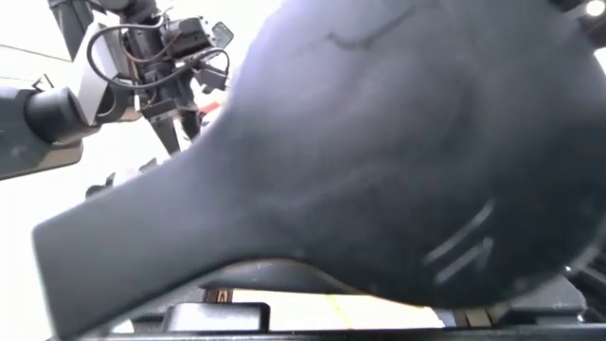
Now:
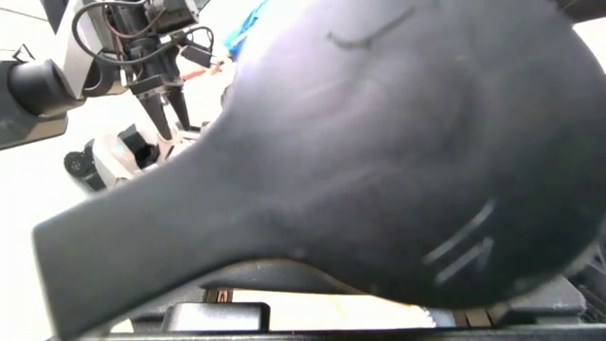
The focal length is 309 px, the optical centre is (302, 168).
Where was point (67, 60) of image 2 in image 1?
[82, 86]
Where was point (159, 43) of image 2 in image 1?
[174, 67]
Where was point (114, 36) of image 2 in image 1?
[129, 61]
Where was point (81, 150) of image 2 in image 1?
[103, 183]
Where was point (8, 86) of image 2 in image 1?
[24, 115]
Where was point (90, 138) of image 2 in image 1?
[111, 172]
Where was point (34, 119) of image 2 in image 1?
[48, 147]
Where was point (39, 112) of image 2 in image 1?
[53, 139]
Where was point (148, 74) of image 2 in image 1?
[161, 98]
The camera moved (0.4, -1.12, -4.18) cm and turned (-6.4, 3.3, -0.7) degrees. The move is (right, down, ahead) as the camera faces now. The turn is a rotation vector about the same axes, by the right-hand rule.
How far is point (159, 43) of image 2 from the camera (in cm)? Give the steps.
Match in image 1: (174, 67)
Lens distortion: small
Without the rotation = (174, 67) rotated by (6.4, -3.3, 0.7) degrees = (148, 22)
Disparity in y = 22 − 43 = -21 px
Pixels from centre = 22 − 168 = -146 px
Depth = (focal length × move down − pixels from centre × move ahead) / disparity = (309 × (-1.12) − (-146) × (-4.18)) / (-21) = (-346.08 − 610.28) / (-21) = -956.36 / (-21) = 45.5 cm
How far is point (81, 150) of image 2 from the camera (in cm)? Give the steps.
Match in image 1: (103, 183)
Lens distortion: small
Without the rotation = (103, 183) rotated by (6.4, -3.3, 0.7) degrees = (77, 146)
Disparity in x = 77 − 81 = -4 px, too small to triangulate
Estimated depth ≈ 155.0 cm
